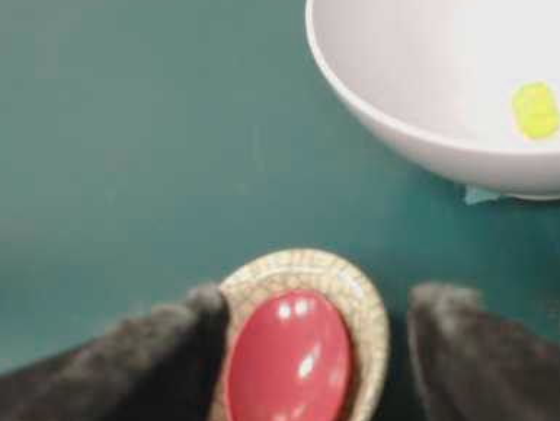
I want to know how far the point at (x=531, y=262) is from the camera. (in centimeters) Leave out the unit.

31.7

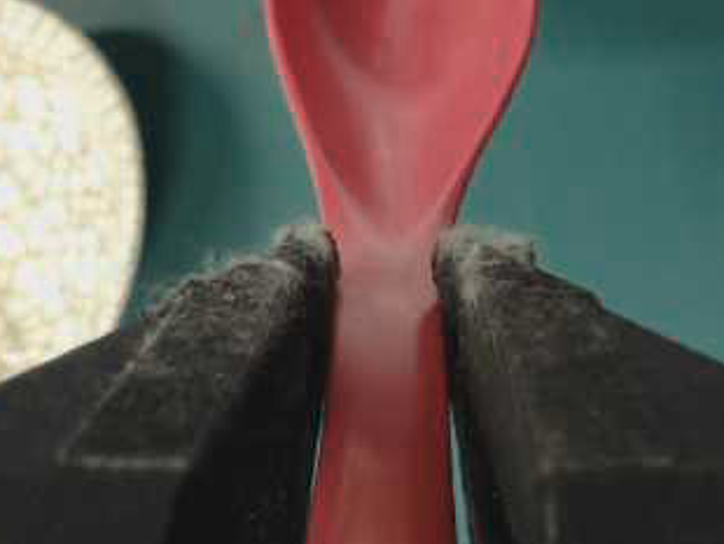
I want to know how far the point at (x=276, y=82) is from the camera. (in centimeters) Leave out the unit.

31.8

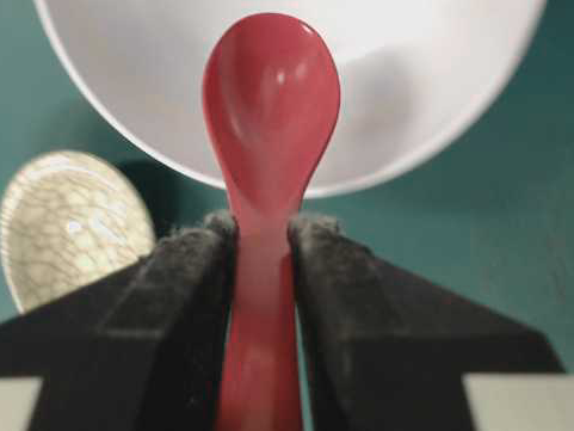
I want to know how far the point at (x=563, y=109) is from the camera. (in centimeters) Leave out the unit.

28.0

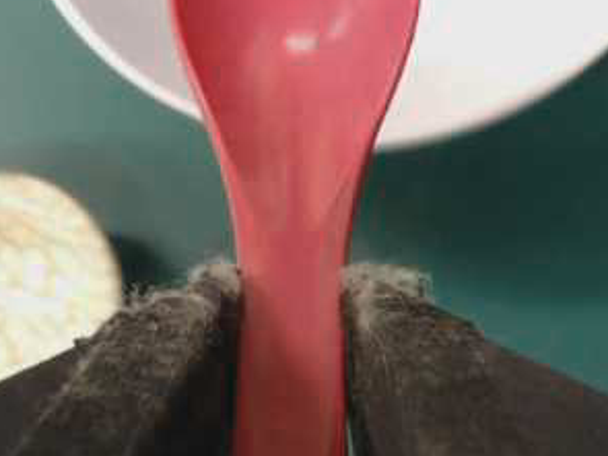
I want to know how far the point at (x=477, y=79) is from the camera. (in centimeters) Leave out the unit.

32.0

